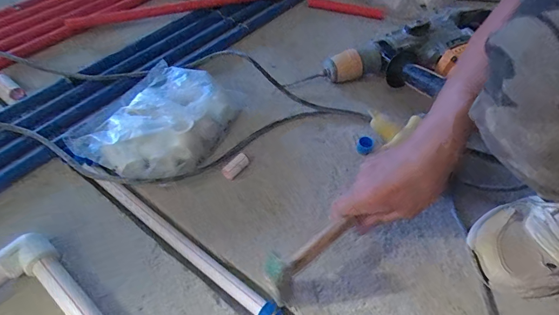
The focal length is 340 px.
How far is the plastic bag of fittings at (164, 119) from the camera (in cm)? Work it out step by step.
Edge pixels: (64, 141), (242, 94)
Real size ≈ 28.1 cm
Size in pixels = √((242 - 64)² + (141 - 94)²) = 184 px
Depth = focal length · real size / size in pixels = 340 · 28.1 / 184 = 51.9 cm
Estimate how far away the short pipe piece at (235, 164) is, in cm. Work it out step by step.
Edge pixels: (224, 176), (247, 155)
Real size ≈ 4.5 cm
Size in pixels = √((247 - 224)² + (176 - 155)²) = 31 px
Depth = focal length · real size / size in pixels = 340 · 4.5 / 31 = 49.4 cm
